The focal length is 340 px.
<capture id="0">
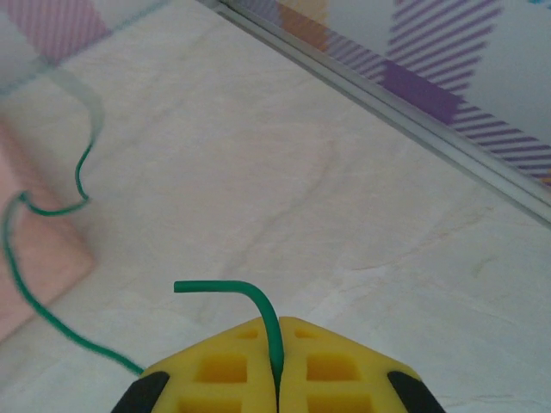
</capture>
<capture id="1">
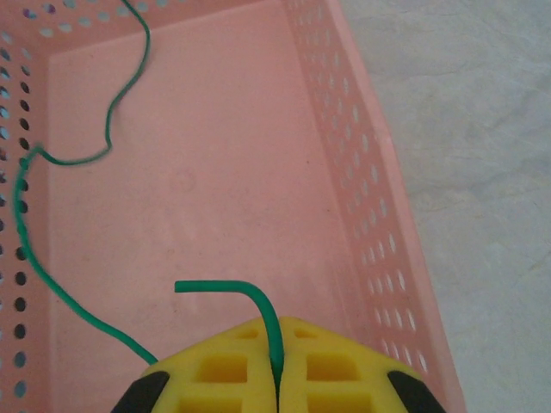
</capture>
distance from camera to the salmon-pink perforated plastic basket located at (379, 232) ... 14.6 centimetres
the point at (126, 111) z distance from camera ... 24.2 centimetres
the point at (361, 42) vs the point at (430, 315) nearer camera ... The point at (430, 315)
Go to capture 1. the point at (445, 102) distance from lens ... 22.2 centimetres
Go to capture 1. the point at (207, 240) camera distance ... 21.1 centimetres
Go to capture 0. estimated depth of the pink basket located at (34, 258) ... 20.3 centimetres
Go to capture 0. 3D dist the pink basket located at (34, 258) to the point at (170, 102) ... 19.3 centimetres
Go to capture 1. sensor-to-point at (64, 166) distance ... 23.6 centimetres
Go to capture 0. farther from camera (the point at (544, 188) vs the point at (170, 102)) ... The point at (170, 102)
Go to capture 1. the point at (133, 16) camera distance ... 24.6 centimetres
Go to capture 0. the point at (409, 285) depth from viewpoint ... 21.0 centimetres
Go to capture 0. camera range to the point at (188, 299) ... 22.7 centimetres
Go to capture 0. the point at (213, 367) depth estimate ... 7.3 centimetres
